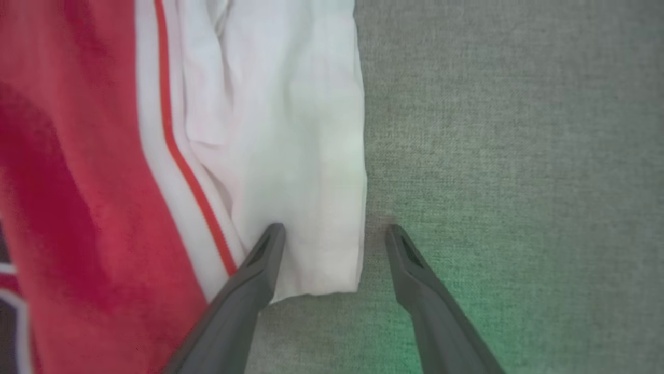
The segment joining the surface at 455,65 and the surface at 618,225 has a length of 0.079 m.
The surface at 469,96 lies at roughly 0.095 m from the camera.
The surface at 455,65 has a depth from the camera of 0.096 m.
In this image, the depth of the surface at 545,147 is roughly 0.088 m.
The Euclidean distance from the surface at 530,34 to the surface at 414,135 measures 0.055 m.
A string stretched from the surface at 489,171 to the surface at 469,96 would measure 0.029 m.
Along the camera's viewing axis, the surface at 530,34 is 0.091 m out.
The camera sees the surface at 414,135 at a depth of 0.097 m.
